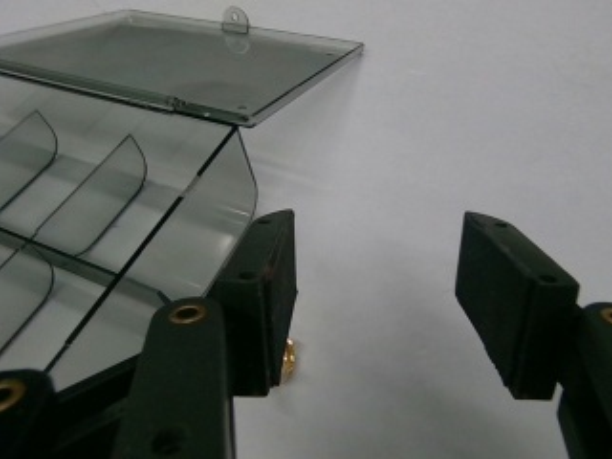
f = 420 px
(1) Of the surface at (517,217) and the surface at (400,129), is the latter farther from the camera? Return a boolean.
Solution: true
